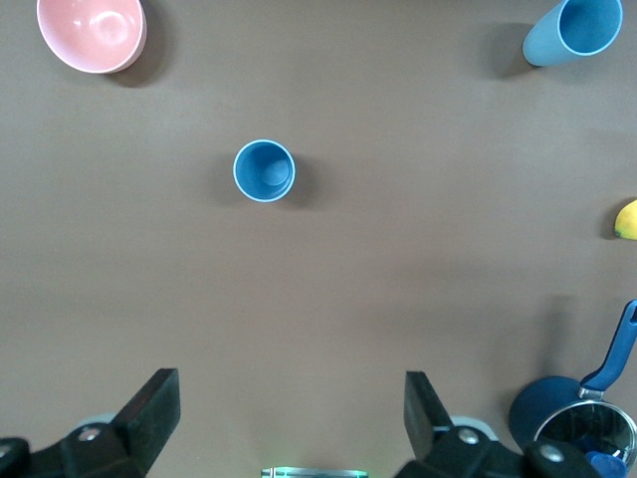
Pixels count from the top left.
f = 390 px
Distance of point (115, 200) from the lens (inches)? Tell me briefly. In camera coordinates, point (115, 200) has a depth of 23.6 in.
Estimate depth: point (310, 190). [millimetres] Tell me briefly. In camera coordinates, point (310, 190) has a depth of 600 mm.
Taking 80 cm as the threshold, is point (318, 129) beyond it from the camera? No
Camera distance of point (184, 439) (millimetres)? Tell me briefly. Point (184, 439) appears at a camera distance of 687 mm.
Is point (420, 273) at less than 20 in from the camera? No
